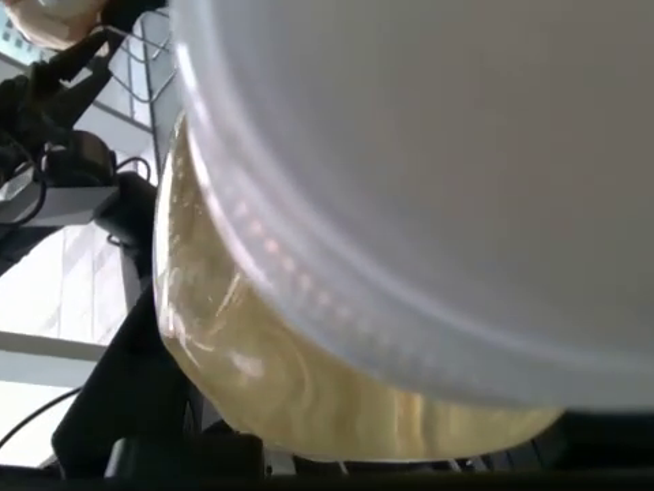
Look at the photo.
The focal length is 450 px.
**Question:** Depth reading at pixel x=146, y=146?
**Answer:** 2.76 m.

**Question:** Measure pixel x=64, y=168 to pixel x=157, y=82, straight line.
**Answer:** Estimated: 2.84 m.

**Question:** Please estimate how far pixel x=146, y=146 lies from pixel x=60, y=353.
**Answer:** My estimate is 1.60 m.

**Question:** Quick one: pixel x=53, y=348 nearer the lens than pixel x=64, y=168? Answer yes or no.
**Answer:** no

